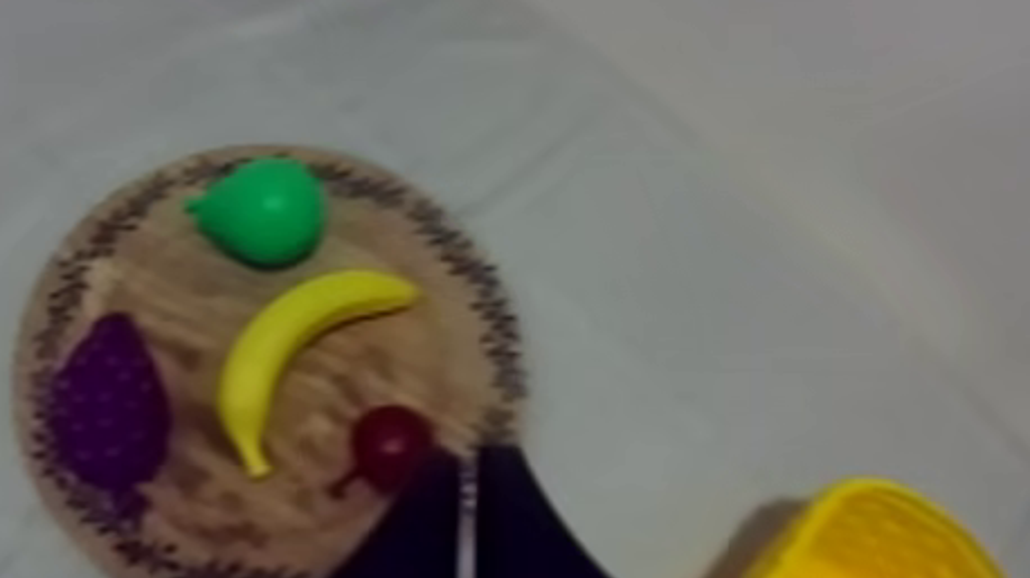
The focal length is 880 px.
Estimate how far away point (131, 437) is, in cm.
43.3
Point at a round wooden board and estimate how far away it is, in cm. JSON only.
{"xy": [232, 543], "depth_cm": 44.7}
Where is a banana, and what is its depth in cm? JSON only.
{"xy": [342, 295], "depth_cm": 49.6}
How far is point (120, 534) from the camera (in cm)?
43.0
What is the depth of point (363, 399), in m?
0.505
